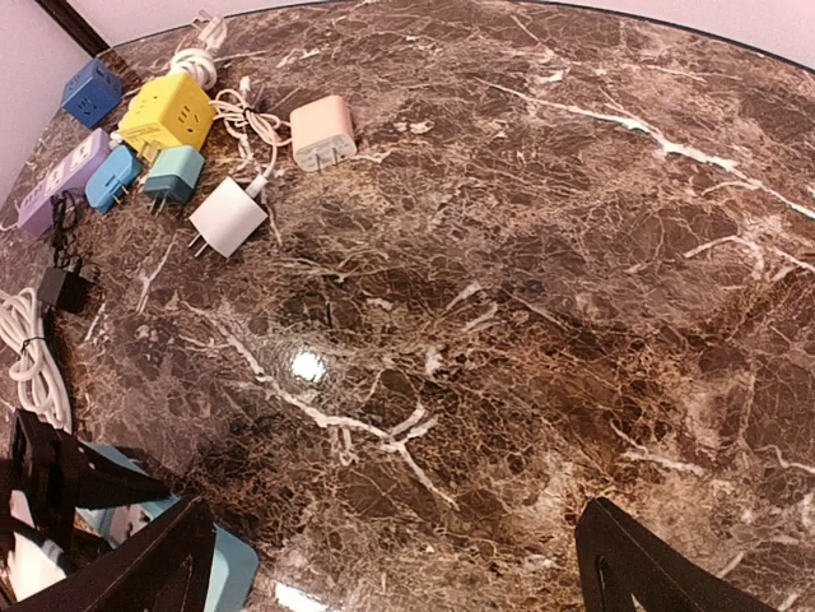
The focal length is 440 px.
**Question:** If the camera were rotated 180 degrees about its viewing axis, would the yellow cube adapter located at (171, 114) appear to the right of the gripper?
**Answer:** Yes.

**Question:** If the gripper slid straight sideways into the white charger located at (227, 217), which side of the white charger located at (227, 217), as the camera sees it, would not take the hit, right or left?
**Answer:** Left.

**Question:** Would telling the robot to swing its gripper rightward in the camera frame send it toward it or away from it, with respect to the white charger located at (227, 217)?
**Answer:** Away from it.

